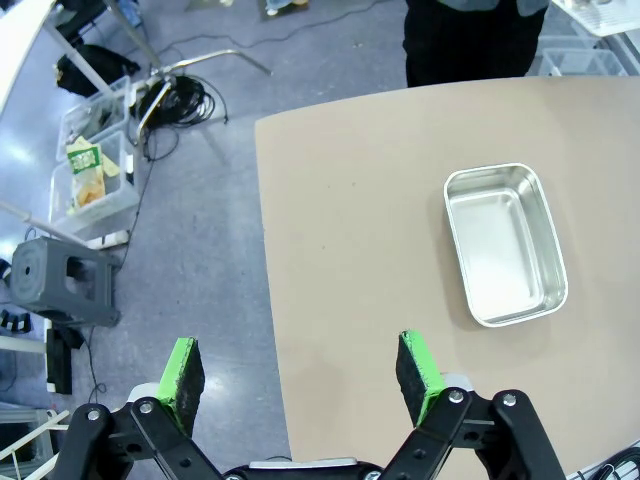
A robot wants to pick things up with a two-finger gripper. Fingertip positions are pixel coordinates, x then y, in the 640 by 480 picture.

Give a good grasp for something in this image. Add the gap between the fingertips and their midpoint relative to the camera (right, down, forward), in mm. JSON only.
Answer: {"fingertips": [[526, 245], [563, 250]], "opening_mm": 54, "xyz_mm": [288, 0, 385]}

